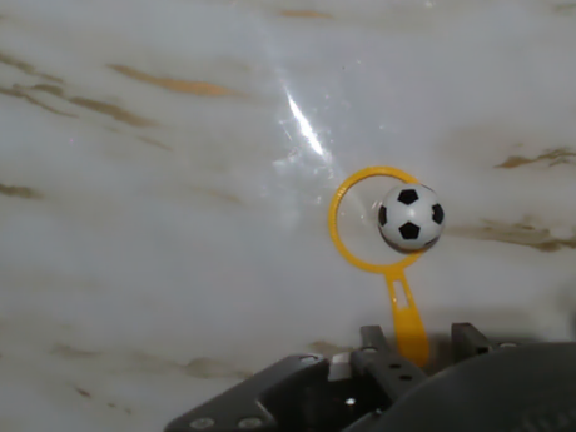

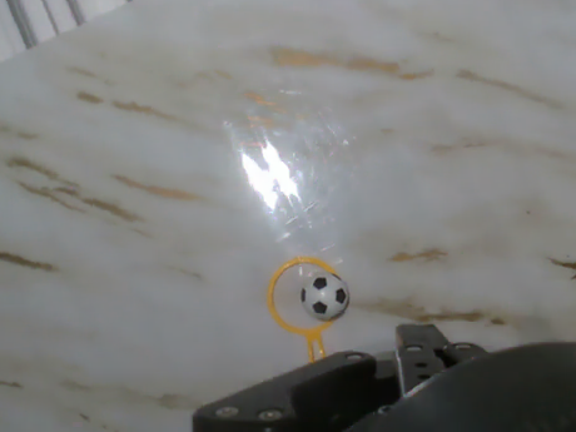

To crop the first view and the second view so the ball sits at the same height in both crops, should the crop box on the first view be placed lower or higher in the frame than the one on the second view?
Higher.
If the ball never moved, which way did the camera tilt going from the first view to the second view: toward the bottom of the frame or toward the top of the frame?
Toward the top of the frame.
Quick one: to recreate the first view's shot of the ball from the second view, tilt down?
Yes.
